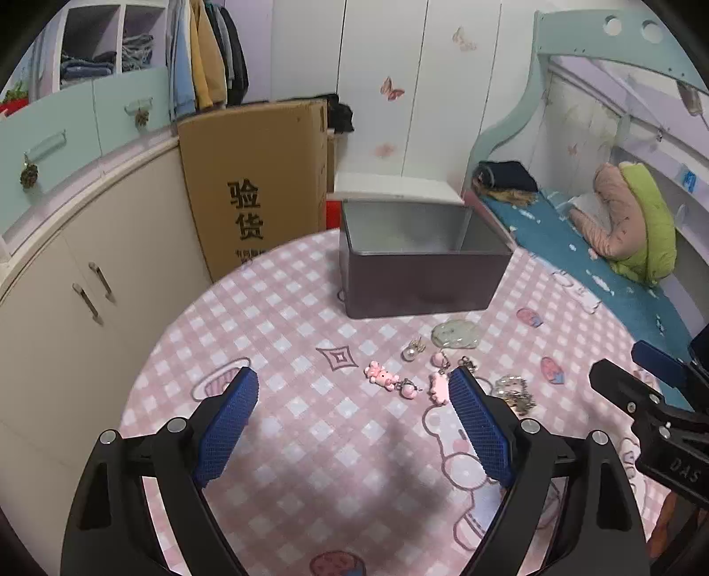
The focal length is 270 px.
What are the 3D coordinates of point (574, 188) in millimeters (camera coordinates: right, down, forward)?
(1520, -761, 1341)

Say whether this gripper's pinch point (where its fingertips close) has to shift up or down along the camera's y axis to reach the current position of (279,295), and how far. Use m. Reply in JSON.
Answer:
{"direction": "up", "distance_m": 0.036}

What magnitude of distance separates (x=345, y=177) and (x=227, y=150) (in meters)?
0.787

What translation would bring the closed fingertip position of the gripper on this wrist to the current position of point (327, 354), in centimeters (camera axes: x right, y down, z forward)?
(-2.2, 0.9, 7.7)

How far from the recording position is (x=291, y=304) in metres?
0.243

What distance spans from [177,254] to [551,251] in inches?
56.05

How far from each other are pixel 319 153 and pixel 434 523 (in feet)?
2.975

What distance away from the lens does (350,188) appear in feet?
4.045

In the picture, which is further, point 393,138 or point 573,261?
point 393,138

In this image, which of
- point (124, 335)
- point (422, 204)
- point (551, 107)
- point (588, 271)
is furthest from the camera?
point (551, 107)

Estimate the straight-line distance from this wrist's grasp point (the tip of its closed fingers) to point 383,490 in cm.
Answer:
8.4

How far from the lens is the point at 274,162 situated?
2.307 ft

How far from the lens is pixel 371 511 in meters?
0.125

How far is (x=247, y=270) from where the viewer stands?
275 mm

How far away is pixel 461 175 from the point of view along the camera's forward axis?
1421mm

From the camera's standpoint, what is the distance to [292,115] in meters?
0.601

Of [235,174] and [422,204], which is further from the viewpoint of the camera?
[235,174]

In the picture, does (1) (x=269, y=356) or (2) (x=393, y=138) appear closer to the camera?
(1) (x=269, y=356)

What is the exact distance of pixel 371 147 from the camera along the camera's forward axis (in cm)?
132.9

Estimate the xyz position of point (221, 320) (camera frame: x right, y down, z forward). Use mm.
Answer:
(-120, 20, 224)

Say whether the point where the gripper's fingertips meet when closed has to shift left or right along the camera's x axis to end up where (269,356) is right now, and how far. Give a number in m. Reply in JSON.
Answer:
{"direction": "left", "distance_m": 0.067}

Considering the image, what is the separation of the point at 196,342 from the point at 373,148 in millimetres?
1431

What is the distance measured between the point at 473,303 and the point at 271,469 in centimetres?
21.7

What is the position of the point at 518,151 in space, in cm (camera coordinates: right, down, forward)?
(96.6, -86.8, 125.5)

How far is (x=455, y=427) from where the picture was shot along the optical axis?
0.547ft

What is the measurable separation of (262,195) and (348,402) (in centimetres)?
77.0

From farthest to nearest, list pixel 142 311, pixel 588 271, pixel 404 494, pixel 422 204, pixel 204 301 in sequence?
pixel 588 271 > pixel 142 311 > pixel 422 204 > pixel 204 301 > pixel 404 494
